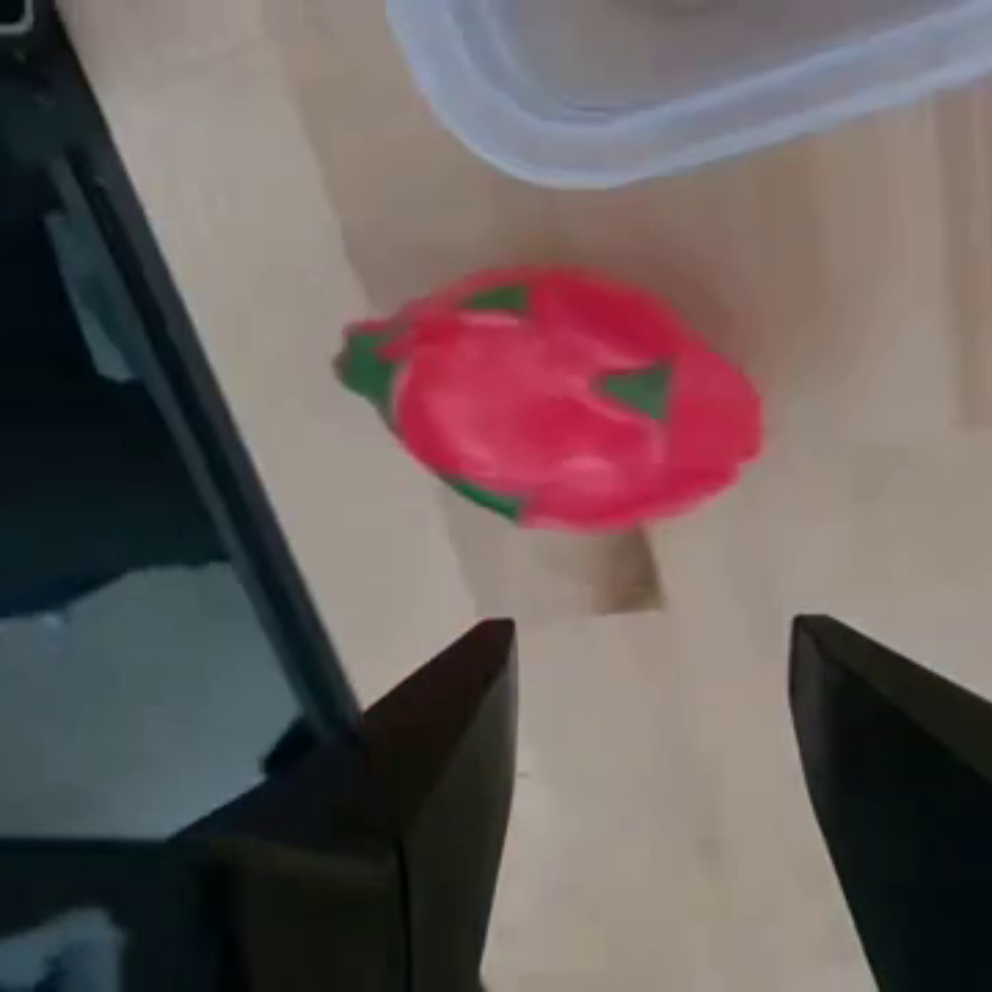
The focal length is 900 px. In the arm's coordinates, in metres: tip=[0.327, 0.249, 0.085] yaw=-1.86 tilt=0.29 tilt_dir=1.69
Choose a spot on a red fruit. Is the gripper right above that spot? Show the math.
Red fruit: at (546, 387)
Where the gripper would land: (711, 468)
Offset right in the image ~ -0.027 m
Offset up in the image ~ 0.016 m
Image right, in the arm's axes = (cos(yaw), sin(yaw)) = (cos(-1.86), sin(-1.86)) = (-0.285, -0.958)
Image up, in the arm's axes = (-sin(yaw), cos(yaw)) = (0.958, -0.285)
Move = offset right * image right + offset up * image up = -0.027 * (-0.285, -0.958) + 0.016 * (0.958, -0.285) = (0.023, 0.021) m
New position = tip + move = (0.327, 0.249) + (0.023, 0.021) = (0.350, 0.270) m
Distance to move = sqrt(0.023**2 + 0.021**2) = 0.031 m
Lined up (within 0.02 m)? 0.031 >= 0.02, so no
